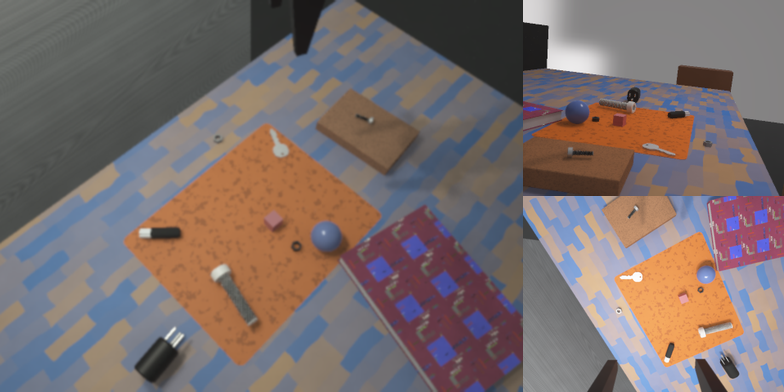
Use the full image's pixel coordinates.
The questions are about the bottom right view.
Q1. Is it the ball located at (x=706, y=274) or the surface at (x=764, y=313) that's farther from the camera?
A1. surface at (x=764, y=313)

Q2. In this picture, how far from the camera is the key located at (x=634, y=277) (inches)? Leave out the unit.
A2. 14.8

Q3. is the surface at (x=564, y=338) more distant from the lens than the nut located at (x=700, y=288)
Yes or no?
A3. Yes

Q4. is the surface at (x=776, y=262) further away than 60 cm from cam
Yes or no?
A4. No

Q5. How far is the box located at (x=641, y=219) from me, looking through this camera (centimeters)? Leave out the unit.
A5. 33.1

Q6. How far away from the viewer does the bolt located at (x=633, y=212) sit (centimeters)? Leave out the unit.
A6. 32.1

